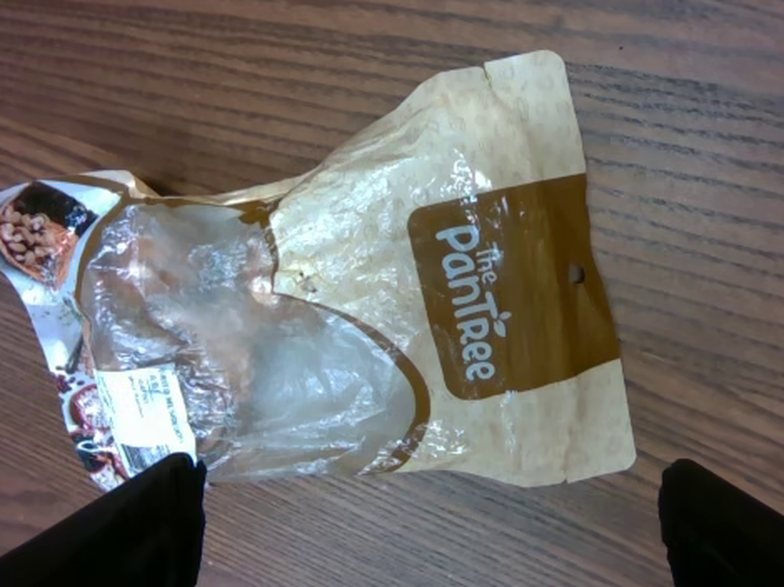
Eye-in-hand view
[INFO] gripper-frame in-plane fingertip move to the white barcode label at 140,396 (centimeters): 11.5 to the left / 5.0 down
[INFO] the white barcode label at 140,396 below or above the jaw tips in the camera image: above
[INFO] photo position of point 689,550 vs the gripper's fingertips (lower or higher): lower
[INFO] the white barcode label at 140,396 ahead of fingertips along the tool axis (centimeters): 9.4
